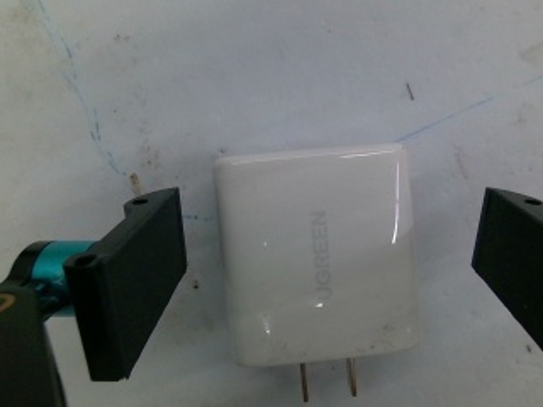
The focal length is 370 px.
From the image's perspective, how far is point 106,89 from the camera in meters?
0.111

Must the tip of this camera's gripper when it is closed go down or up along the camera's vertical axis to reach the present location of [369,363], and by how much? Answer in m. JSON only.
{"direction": "down", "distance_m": 0.042}

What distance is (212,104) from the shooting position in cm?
11.0

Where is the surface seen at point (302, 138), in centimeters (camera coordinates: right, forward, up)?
(1.0, 11.0, 1.9)

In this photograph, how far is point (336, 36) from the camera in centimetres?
10.9

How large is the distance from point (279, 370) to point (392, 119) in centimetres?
8.3

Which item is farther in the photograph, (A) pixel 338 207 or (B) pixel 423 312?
(B) pixel 423 312

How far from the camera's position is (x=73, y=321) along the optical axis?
104mm

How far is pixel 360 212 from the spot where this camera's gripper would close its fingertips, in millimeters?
30

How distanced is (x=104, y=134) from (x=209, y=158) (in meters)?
0.031

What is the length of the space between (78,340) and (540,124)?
15.0 cm

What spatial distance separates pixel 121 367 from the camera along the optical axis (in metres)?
0.067

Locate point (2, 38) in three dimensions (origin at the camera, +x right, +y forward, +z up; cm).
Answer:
(-7.7, 11.1, 4.8)

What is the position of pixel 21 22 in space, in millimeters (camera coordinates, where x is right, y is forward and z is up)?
(-72, 111, 52)

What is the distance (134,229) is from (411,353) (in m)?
0.088

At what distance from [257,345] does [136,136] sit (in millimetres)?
69

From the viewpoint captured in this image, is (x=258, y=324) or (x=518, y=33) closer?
(x=258, y=324)

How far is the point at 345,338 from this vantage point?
8.3cm

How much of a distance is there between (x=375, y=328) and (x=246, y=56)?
0.272 ft

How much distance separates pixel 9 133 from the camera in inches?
4.40

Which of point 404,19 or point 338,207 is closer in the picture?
point 338,207

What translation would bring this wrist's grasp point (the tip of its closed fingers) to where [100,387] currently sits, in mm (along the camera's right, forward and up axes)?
(-68, 0, -48)

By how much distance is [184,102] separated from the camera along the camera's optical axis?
0.110m

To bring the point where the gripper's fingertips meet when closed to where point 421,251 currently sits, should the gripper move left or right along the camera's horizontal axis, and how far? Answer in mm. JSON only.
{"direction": "right", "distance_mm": 28}

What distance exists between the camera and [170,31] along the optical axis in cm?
11.0
